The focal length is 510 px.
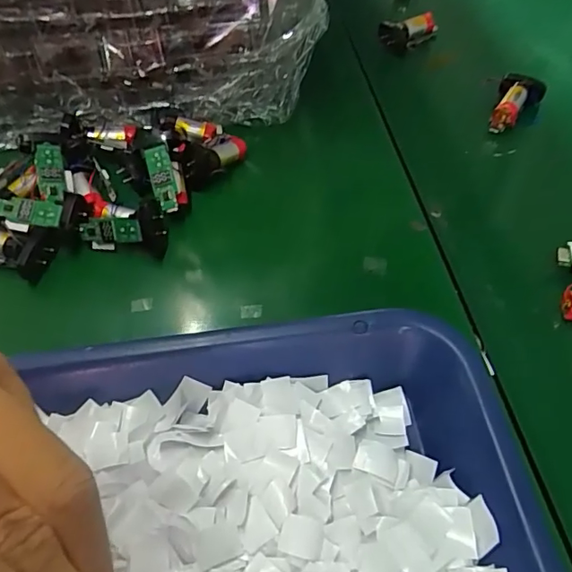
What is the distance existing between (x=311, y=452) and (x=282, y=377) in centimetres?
3.9

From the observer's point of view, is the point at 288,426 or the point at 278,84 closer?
the point at 288,426

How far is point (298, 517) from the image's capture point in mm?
213

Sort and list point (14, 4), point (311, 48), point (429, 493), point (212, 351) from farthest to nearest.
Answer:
point (311, 48), point (14, 4), point (212, 351), point (429, 493)

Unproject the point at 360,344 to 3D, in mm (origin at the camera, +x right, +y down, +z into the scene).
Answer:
(37, 29, 255)

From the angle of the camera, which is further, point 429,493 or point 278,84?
point 278,84

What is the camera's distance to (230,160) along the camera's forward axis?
357 millimetres

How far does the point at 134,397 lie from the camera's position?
9.81 inches

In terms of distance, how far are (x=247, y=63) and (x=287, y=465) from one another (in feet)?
0.88

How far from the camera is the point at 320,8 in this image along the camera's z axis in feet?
1.14

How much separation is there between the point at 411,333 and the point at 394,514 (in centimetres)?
8.3

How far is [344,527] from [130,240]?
20.3 cm

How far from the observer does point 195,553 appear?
20.9 cm

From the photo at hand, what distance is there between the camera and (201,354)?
9.74 inches

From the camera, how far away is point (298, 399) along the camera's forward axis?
9.77 inches

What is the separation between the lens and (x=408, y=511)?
21.9cm

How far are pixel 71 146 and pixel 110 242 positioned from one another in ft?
0.26

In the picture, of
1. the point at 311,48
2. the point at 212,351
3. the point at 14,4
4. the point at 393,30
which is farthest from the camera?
the point at 393,30

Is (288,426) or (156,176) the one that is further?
(156,176)

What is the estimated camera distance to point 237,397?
24.5 cm

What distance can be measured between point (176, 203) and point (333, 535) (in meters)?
0.21

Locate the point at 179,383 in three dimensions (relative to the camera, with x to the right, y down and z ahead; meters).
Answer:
(-0.052, 0.048, 0.249)

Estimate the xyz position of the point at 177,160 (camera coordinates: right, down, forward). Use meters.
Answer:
(-0.072, -0.083, 0.337)
